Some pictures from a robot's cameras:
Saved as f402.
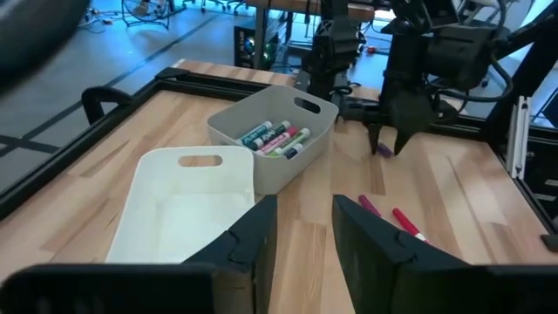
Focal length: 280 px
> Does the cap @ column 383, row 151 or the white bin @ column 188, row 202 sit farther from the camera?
The cap.
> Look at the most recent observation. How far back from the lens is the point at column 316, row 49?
54.4 centimeters.
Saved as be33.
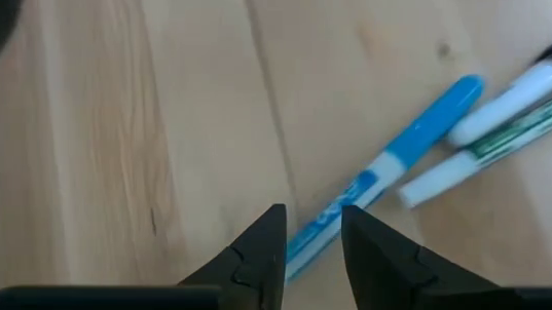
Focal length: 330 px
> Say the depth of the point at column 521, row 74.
14.1 centimeters.
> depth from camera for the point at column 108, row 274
12.7 centimeters.
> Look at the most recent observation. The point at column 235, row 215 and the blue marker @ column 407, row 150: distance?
7.1 centimeters.
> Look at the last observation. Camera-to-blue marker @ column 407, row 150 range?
12.7 centimeters.
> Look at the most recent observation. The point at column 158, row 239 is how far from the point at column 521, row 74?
16.7 centimeters.
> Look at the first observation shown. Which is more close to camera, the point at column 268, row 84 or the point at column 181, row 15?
The point at column 268, row 84.
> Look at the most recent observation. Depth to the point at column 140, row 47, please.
14.7 centimeters.
